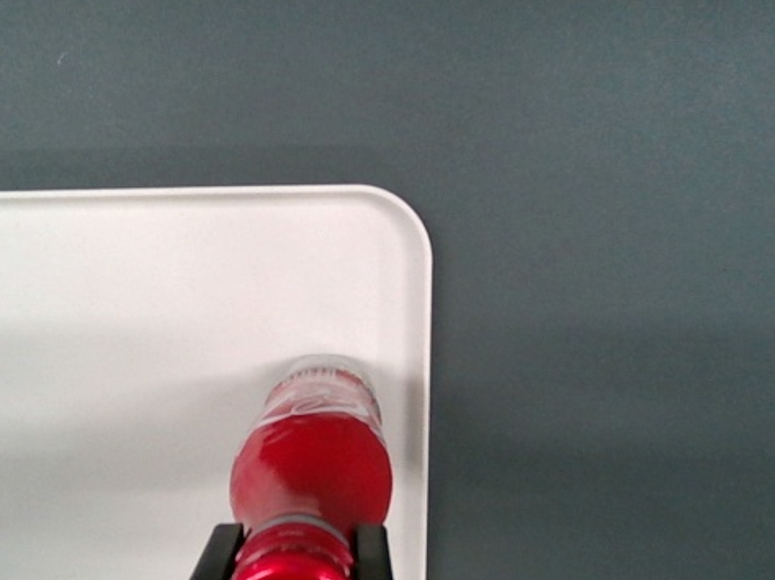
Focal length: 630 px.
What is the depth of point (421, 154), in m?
0.276
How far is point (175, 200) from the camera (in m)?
0.276
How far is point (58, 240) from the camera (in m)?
0.280
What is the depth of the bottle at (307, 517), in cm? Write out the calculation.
Actual size ≈ 3.9 cm
Edge pixels: (234, 515), (383, 520)
Apparent size = √((383 − 234)² + (520 − 515)²) = 149 px
Distance = focal length × actual size / apparent size = 630 × 3.9 / 149 = 16.5 cm
